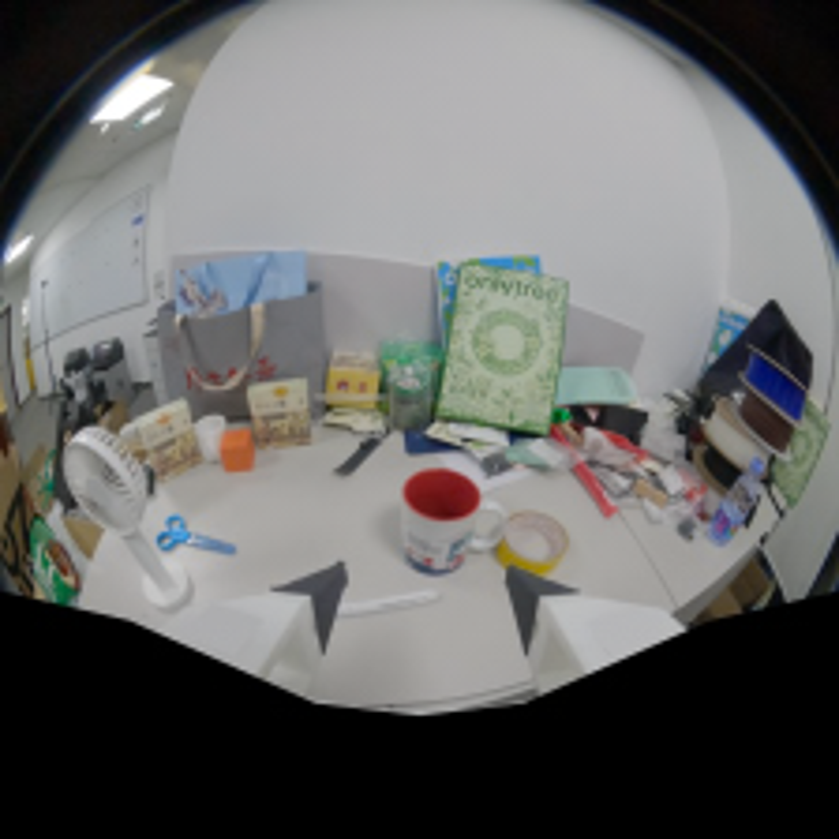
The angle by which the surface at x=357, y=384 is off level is 84°.
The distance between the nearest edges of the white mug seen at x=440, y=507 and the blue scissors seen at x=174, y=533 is 205 mm.
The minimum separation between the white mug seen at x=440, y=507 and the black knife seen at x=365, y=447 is 139 mm.
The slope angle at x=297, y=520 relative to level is 0°.
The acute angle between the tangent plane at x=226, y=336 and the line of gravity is 7°.
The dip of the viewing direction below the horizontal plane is 30°.
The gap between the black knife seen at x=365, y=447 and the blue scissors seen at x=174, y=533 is 190 mm.
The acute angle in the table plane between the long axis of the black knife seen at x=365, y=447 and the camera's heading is 21°.
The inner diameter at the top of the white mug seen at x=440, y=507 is 75 mm.
